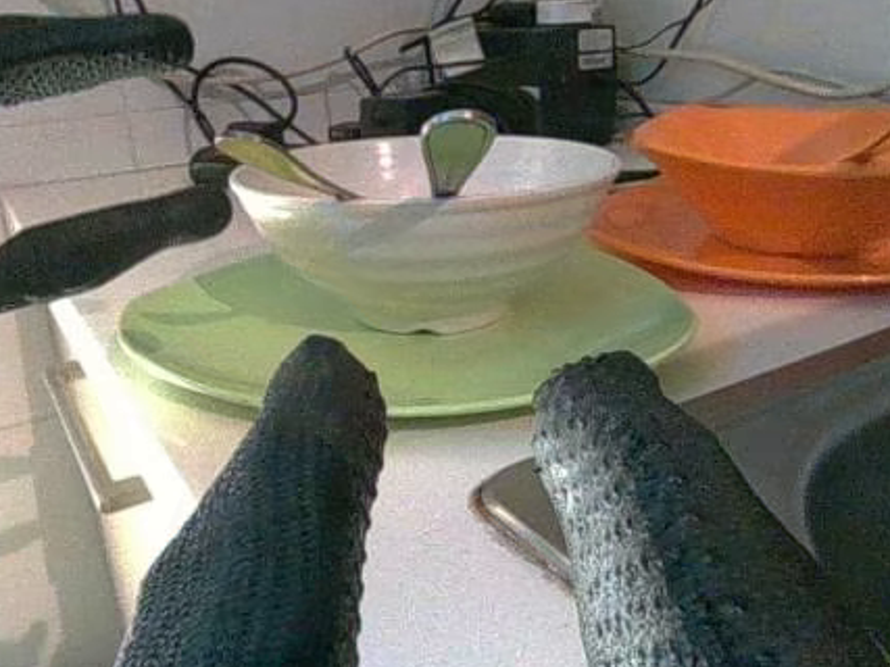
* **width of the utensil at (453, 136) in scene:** 2 cm
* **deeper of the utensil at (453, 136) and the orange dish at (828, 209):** the orange dish
